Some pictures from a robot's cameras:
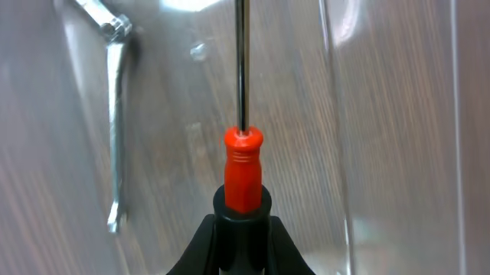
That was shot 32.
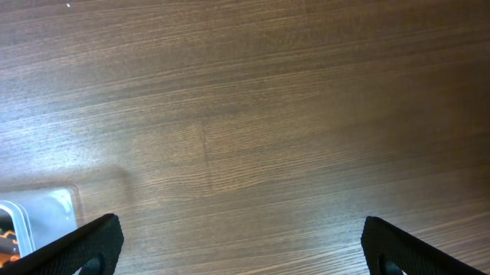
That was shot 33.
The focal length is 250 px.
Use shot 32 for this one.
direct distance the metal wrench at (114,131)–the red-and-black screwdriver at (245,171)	5.0 inches.
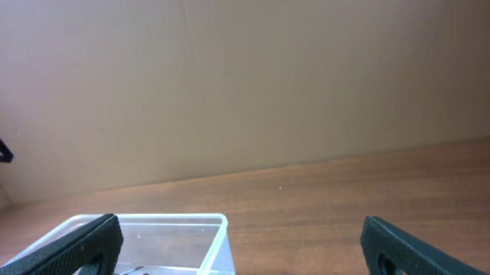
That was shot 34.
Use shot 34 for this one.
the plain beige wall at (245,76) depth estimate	23.2 inches.
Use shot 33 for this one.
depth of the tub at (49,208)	12.8 inches.
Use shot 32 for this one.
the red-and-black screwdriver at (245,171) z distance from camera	2.6 inches.
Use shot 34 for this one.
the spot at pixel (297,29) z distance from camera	21.0 inches.
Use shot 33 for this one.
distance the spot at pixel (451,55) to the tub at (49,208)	23.3 inches.
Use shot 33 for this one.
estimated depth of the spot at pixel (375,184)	13.8 inches.
